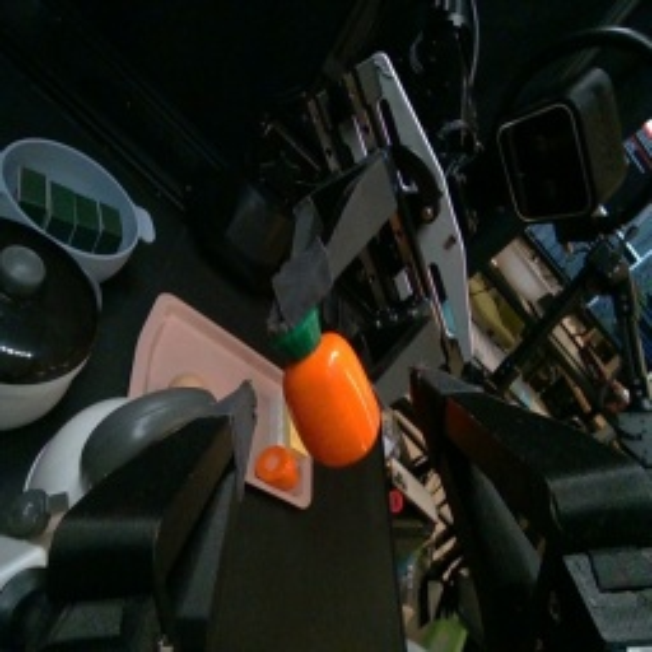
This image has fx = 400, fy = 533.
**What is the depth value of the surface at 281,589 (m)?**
0.369 meters

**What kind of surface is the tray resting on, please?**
A dark, black tabletop

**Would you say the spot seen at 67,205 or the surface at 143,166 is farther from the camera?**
The surface at 143,166

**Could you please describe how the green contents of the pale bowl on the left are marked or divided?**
They look like a row of dark green blocks with pale lines between them.

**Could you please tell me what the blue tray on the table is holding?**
The tray is actually pink, and it holds a few small items, including a small orange one.

